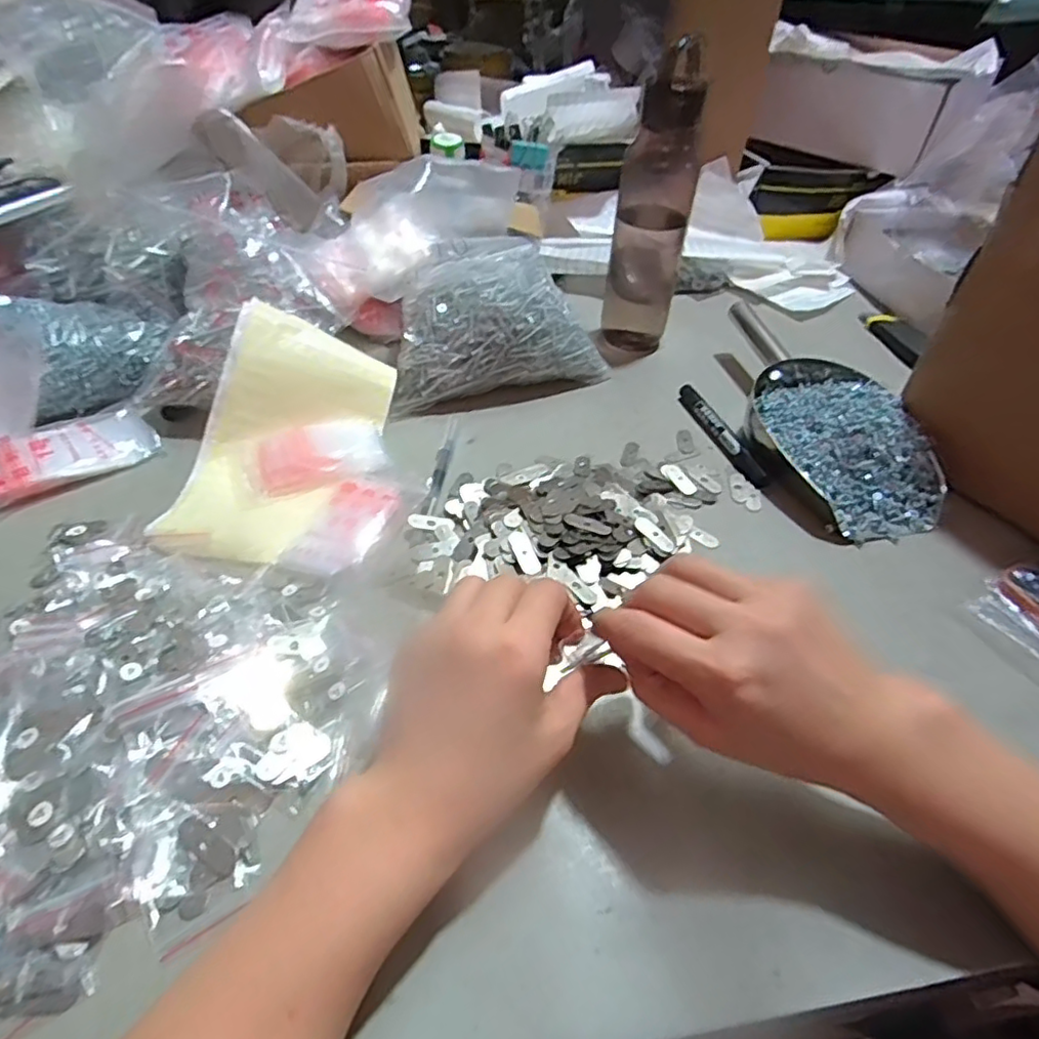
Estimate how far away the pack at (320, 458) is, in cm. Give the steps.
Opposite edges: (253, 471), (382, 442)
Actual size across the view ≈ 10.1 cm
Apparent size = √((382 − 253)² + (471 − 442)²) = 132 px
Focal length ≈ 640 px
Depth = focal length × actual size / apparent size = 640 × 10.1 / 132 = 49.0 cm
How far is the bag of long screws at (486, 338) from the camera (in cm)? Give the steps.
Opposite edges: (395, 365), (609, 367)
Actual size across the view ≈ 19.4 cm
Apparent size = √((609 − 395)² + (367 − 365)²) = 214 px
Depth = focal length × actual size / apparent size = 640 × 19.4 / 214 = 58.0 cm
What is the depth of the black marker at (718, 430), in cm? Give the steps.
Opposite edges: (681, 387), (766, 487)
Actual size across the view ≈ 11.3 cm
Apparent size = √((766 − 681)² + (487 − 387)²) = 131 px
Depth = focal length × actual size / apparent size = 640 × 11.3 / 131 = 55.2 cm
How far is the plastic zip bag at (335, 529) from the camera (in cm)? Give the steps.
Opposite edges: (386, 483), (310, 574)
Actual size across the view ≈ 8.3 cm
Apparent size = √((386 − 310)² + (574 − 483)²) = 119 px
Depth = focal length × actual size / apparent size = 640 × 8.3 / 119 = 44.6 cm
